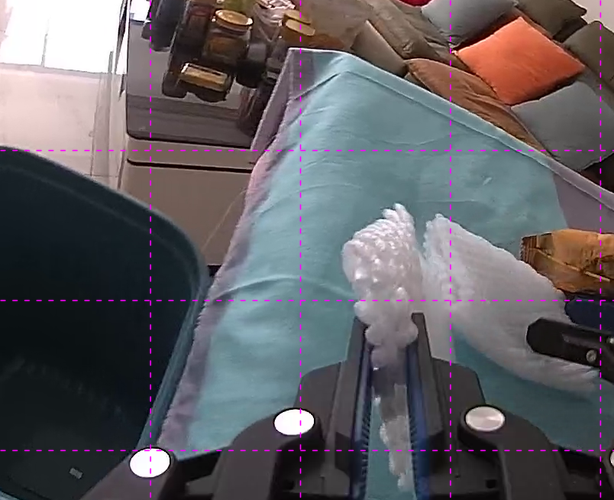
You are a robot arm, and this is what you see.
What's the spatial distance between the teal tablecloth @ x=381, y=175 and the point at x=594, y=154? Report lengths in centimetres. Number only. 151.9
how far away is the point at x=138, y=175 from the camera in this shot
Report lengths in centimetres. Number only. 75.3
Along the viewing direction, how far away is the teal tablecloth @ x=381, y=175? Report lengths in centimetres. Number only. 27.6
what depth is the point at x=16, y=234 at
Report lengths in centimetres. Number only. 26.7
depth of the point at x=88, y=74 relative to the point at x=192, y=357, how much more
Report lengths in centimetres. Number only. 127.3
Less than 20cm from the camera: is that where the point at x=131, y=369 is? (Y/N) N.
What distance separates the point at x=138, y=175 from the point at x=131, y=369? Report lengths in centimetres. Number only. 50.1
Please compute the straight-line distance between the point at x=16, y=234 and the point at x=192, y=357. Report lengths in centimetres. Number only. 17.4
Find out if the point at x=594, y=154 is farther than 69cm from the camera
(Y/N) Y.
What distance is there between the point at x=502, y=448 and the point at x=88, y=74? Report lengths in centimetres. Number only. 173.3
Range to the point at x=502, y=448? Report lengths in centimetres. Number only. 6.7
